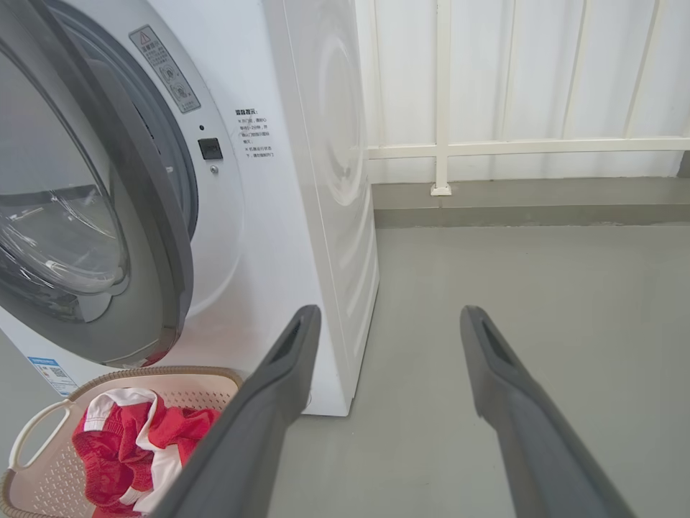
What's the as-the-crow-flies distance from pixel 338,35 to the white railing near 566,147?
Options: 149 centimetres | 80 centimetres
80 centimetres
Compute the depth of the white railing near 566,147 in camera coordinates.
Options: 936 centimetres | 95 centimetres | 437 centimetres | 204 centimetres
95 centimetres
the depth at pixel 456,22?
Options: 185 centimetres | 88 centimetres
88 centimetres
